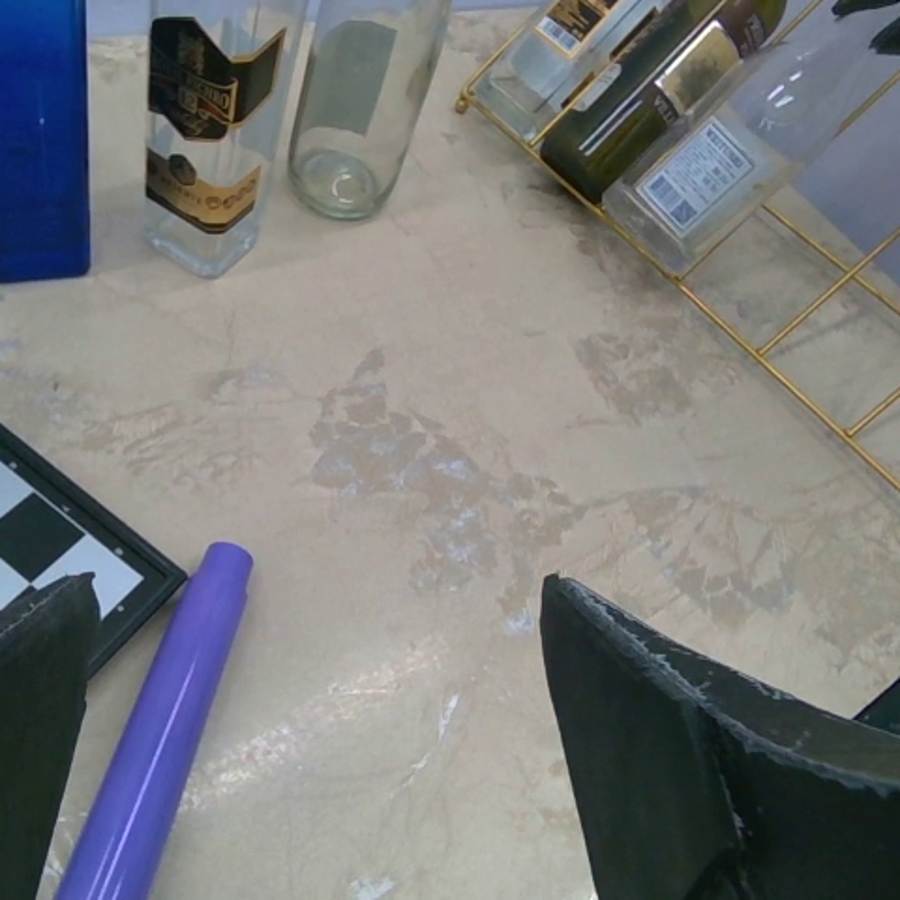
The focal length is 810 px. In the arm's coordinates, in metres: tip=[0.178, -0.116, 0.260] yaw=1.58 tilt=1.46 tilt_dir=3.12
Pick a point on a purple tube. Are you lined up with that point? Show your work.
Purple tube: at (113, 861)
Spot straight below the gripper: (201, 839)
Error right in the picture ≈ -0.034 m
Error up in the picture ≈ -0.015 m
Picture right, in the arm's axes = (cos(yaw), sin(yaw)) = (cos(1.58), sin(1.58)) = (-0.009, 1.000)
Picture up, in the arm's axes = (-sin(yaw), cos(yaw)) = (-1.000, -0.009)
Move = error right * picture right + error up * picture up = -0.034 * (-0.009, 1.000) + (-0.015) * (-1.000, -0.009) = (0.015, -0.034) m
New position = tip + move = (0.178, -0.116) + (0.015, -0.034) = (0.193, -0.150) m
Distance to move = sqrt(0.015^2 + (-0.034)^2) = 0.037 m
Lined up (within 0.02 m)? 0.037 >= 0.02, so no
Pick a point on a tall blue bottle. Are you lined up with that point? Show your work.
Tall blue bottle: at (19, 45)
Spot straight below the gripper: (201, 839)
Error right in the picture ≈ -0.132 m
Error up in the picture ≈ 0.307 m
Picture right, in the arm's axes = (cos(yaw), sin(yaw)) = (cos(1.58), sin(1.58)) = (-0.009, 1.000)
Picture up, in the arm's axes = (-sin(yaw), cos(yaw)) = (-1.000, -0.009)
Move = error right * picture right + error up * picture up = -0.132 * (-0.009, 1.000) + 0.307 * (-1.000, -0.009) = (-0.306, -0.135) m
New position = tip + move = (0.178, -0.116) + (-0.306, -0.135) = (-0.128, -0.251) m
Distance to move = sqrt((-0.306)^2 + (-0.135)^2) = 0.334 m
Lined up (within 0.02 m)? 0.334 >= 0.02, so no
